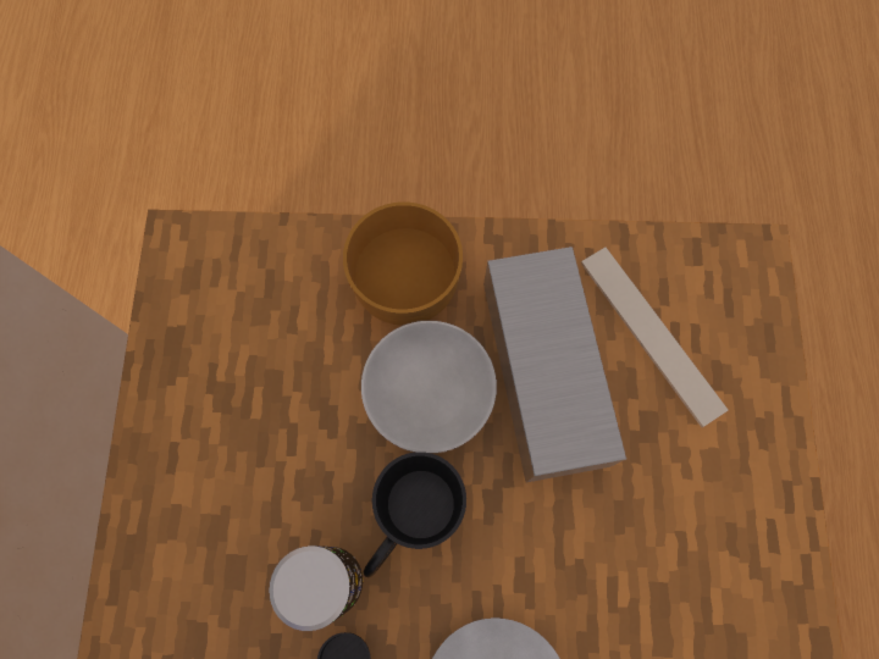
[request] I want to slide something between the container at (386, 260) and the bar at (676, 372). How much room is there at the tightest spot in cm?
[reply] 14
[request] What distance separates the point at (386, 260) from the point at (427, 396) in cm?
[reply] 16
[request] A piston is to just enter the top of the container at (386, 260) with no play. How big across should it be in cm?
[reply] 12
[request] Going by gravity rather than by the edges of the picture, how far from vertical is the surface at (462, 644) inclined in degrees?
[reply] 70
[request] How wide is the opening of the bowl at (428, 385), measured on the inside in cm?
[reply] 13
